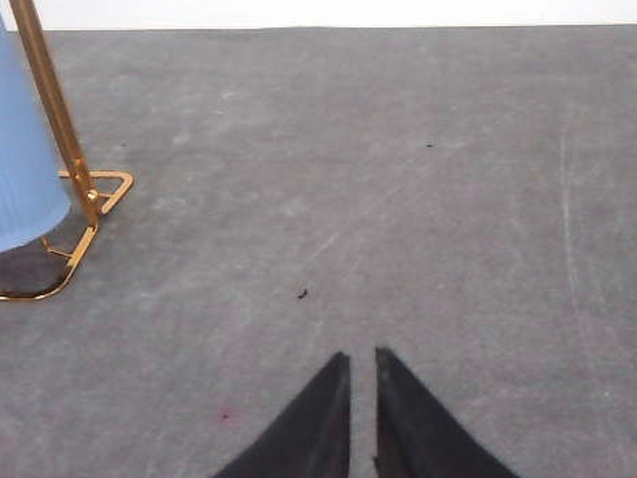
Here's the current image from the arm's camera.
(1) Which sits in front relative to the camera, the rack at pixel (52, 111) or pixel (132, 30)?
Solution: rack at pixel (52, 111)
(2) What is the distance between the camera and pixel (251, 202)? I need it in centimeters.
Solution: 39.4
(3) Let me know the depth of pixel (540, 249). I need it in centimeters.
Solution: 33.7
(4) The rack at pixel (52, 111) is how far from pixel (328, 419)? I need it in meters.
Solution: 0.288
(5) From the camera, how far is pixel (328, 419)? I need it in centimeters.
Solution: 9.6
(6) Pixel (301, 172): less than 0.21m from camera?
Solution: no
